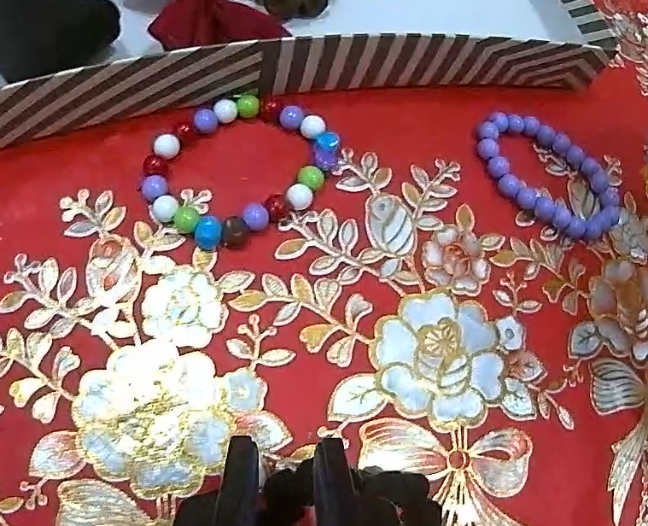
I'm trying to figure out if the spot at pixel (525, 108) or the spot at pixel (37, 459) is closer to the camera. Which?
the spot at pixel (37, 459)
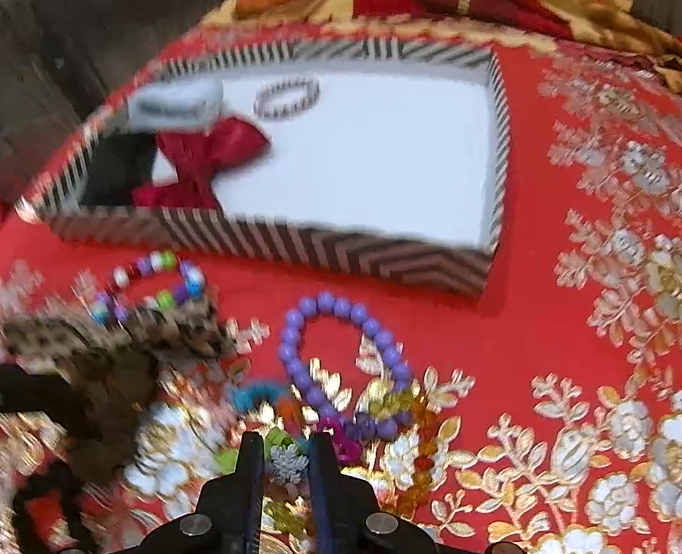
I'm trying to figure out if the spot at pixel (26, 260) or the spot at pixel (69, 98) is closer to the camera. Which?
the spot at pixel (26, 260)
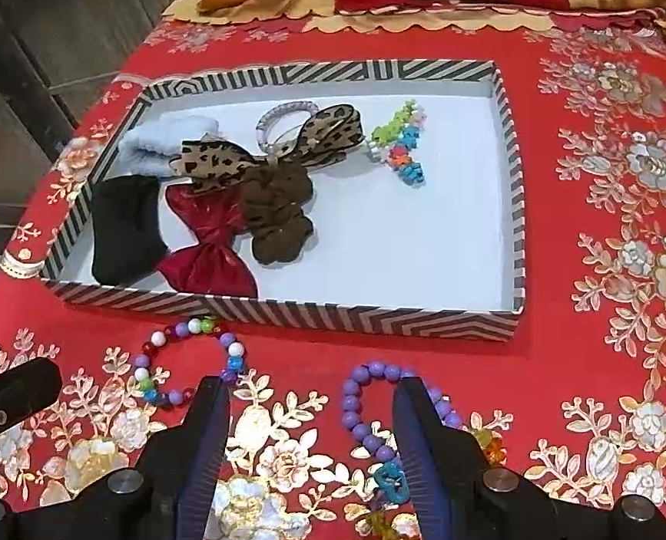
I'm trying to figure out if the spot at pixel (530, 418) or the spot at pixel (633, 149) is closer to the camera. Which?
the spot at pixel (530, 418)
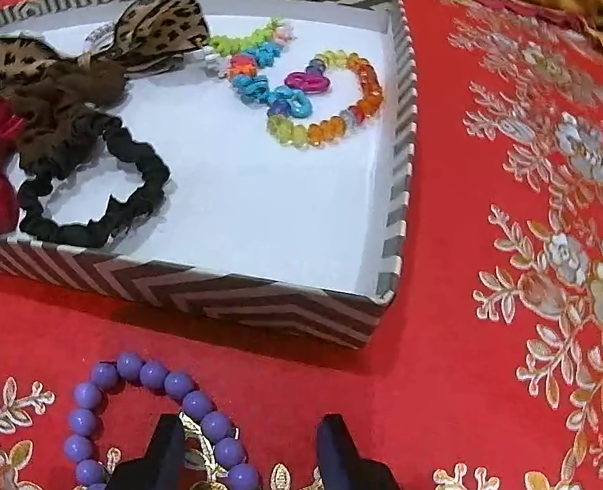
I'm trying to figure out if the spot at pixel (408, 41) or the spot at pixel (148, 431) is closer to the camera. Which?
the spot at pixel (148, 431)
